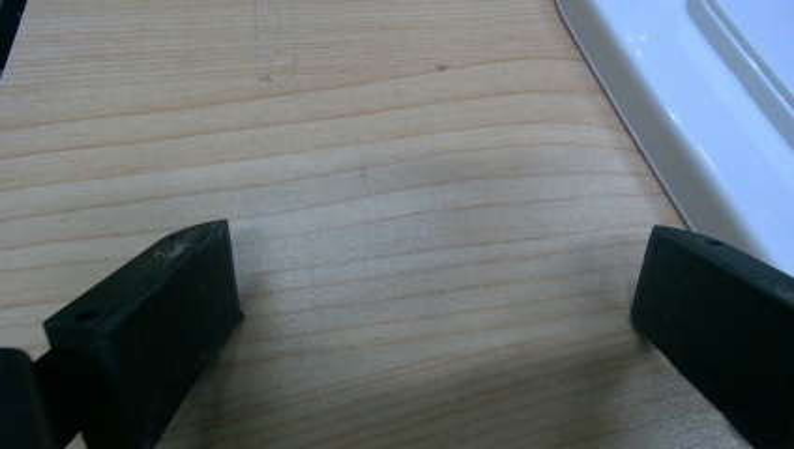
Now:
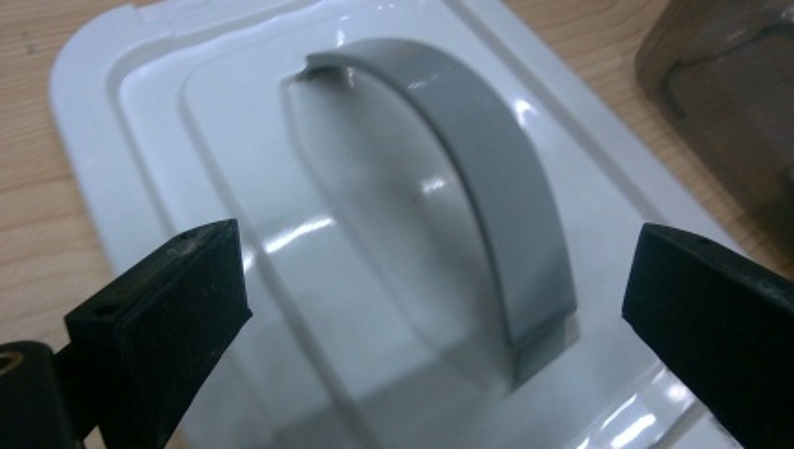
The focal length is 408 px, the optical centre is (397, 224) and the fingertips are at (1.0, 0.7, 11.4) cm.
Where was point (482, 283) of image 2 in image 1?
out of view
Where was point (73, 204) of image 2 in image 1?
[582, 84]
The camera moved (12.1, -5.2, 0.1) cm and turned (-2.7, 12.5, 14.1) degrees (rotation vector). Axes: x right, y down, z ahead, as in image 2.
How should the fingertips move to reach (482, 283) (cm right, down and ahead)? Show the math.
Same point in image 1: out of view, so can't triangulate
Estimated depth ≈ 13.5 cm
Right of the camera = (x - centre x) * depth / focal length = (482 - 397) * 13.5 / 408 = 2.8 cm
Down from the camera = (y - centre y) * depth / focal length = (283 - 224) * 13.5 / 408 = 2.0 cm
Offset = (right, down, depth) - fingertips = (2.8, 2.0, 13.5) - (1.0, 0.7, 11.4) = (1.8, 1.3, 2.1) cm
Between the fingers? no
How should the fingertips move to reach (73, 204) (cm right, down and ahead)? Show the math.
Same point in image 1: (582, 84)
Lens distortion: small
Without the rotation = (582, 84) rotated by (2.7, -12.5, -14.1) degrees = (447, 43)
Disparity in x = 447 - 73 = 374 px
Pixels from centre = 447 - 397 = 50 px
Depth = (focal length * move right - pixels from centre * move ahead) / disparity = (408 * 12.1 - 50 * 0.1) / 374 = (4936.8 - 5) / 374 = 4931.8 / 374 = 13.2 cm
Right of the camera = (x - centre x) * depth / focal length = (73 - 397) * 13.2 / 408 = -10.5 cm
Down from the camera = (y - centre y) * depth / focal length = (204 - 224) * 13.2 / 408 = -0.6 cm
Offset = (right, down, depth) - fingertips = (-10.5, -0.6, 13.2) - (1.0, 0.7, 11.4) = (-11.5, -1.3, 1.8) cm
Between the fingers? no
